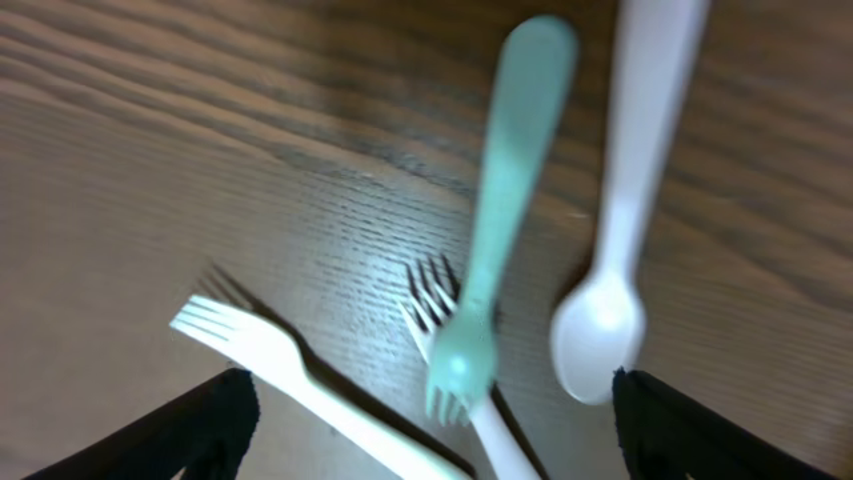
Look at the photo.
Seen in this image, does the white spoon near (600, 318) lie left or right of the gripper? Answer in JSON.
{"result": "right"}
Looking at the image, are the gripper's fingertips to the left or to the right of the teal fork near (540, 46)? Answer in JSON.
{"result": "left"}
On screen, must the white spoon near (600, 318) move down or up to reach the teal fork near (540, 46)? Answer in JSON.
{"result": "up"}
